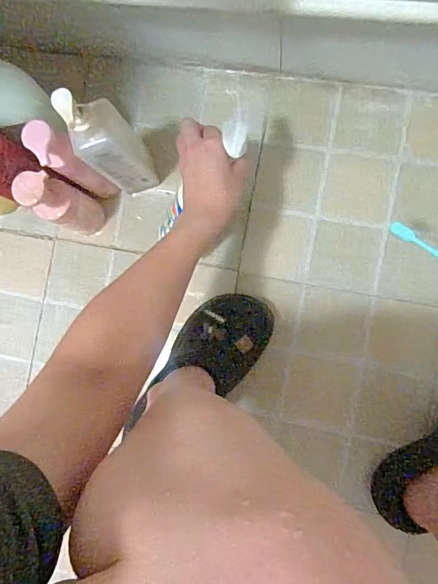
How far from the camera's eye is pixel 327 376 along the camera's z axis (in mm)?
620

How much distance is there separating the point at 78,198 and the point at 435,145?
505mm

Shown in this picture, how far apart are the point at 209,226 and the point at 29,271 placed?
38.1 centimetres

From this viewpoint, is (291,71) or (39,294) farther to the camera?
(39,294)

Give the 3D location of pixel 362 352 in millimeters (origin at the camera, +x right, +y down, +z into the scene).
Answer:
(206, 86, 617)

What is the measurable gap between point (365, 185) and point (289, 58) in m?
0.214

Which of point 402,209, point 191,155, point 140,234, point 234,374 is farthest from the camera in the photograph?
point 140,234

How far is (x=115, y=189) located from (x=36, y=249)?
0.163m

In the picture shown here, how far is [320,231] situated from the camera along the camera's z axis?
0.635 metres

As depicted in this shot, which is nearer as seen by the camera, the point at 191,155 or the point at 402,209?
the point at 191,155

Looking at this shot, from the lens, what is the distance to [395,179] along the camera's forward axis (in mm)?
615

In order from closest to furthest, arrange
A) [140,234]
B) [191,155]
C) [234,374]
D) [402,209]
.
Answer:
[191,155], [234,374], [402,209], [140,234]

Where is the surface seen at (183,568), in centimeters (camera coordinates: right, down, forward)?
(-1.2, 9.2, 14.3)

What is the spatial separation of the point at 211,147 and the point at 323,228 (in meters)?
0.232

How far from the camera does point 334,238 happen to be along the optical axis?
0.632m

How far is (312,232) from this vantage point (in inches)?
25.11

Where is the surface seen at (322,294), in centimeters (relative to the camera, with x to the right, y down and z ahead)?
(15.3, 0.3, 63.4)

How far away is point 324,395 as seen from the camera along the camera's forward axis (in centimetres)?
61.7

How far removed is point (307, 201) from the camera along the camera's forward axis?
0.640 metres

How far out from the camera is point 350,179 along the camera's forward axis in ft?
2.065

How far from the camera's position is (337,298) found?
0.629 meters

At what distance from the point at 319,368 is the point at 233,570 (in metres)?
0.510
